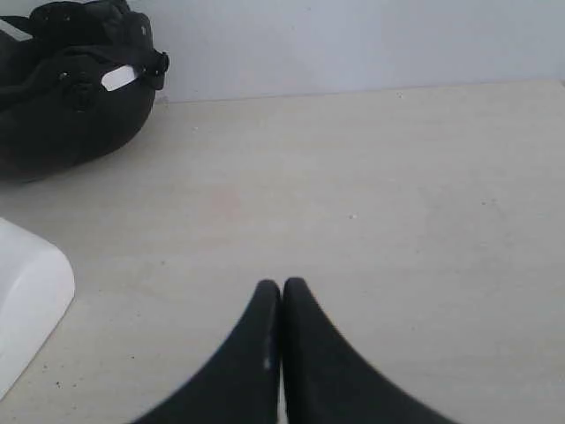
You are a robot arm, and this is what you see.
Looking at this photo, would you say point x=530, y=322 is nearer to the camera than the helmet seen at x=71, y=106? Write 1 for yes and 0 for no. 1
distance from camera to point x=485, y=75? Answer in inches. around 25.0 in
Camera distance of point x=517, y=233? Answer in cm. around 38.3 cm
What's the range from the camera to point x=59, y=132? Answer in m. around 0.434 m
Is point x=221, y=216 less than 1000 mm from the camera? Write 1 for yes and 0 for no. 1
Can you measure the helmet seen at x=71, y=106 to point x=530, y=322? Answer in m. around 0.430 m
